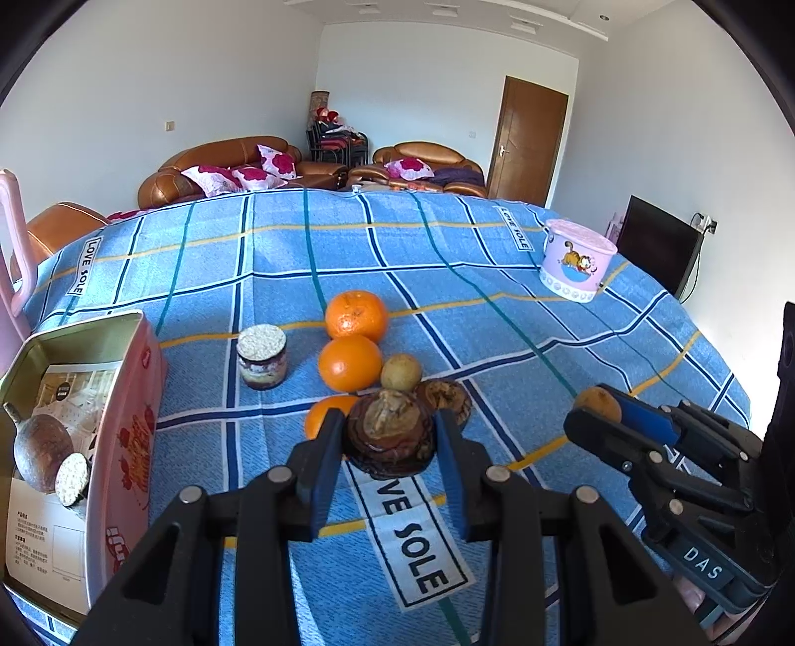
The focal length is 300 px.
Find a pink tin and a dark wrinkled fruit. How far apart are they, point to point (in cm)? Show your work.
Pink tin: at (578, 254), depth ≈ 30.1 cm
Dark wrinkled fruit: at (390, 438), depth ≈ 10.4 cm
Offset in the image plane ≈ 26.3 cm
Depth offset = 30.1 − 10.4 = 19.7 cm
Distance = √(offset in the image plane² + depth offset²) = √(26.3² + 19.7²) = 32.9 cm
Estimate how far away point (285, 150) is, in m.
2.704
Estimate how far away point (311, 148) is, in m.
3.252
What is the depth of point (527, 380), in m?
0.209
